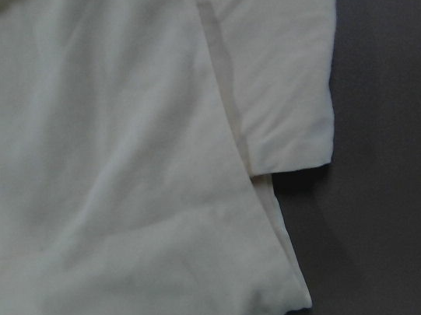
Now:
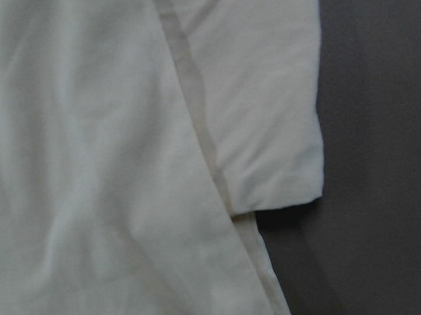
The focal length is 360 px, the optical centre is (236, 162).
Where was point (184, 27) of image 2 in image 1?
[217, 14]
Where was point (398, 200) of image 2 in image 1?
[400, 170]
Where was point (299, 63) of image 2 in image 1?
[315, 46]
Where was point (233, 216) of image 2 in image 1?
[252, 177]
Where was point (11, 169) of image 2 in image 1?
[67, 130]
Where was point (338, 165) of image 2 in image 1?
[347, 137]
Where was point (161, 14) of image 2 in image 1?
[198, 2]
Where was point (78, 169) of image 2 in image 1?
[123, 133]
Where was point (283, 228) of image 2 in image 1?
[296, 191]
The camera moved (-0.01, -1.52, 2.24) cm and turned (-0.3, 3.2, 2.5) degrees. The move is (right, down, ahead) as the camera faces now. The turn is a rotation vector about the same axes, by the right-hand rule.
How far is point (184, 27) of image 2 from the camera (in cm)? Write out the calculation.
Same point in image 1: (217, 14)
Lens distortion: small
With the camera's turn undone = (217, 14) rotated by (0.3, -3.2, -2.5) degrees = (190, 12)
Parallax in y = 12 - 27 = -15 px
Pixels from centre = 12 - 162 = -150 px
Depth = (focal length * move down - pixels from centre * move ahead) / parallax = (360 * (-1.52) - (-150) * 2.24) / (-15) = (-547.2 - (-336)) / (-15) = -211.2 / (-15) = 14.1 cm
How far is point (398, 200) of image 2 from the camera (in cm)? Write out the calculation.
Same point in image 1: (400, 170)
Lens distortion: small
With the camera's turn undone = (400, 170) rotated by (0.3, -3.2, -2.5) degrees = (376, 161)
Parallax in y = 161 - 200 = -39 px
Pixels from centre = 161 - 162 = -1 px
Depth = (focal length * move down - pixels from centre * move ahead) / parallax = (360 * (-1.52) - (-1) * 2.24) / (-39) = (-547.2 - (-2.24)) / (-39) = -544.96 / (-39) = 14.0 cm
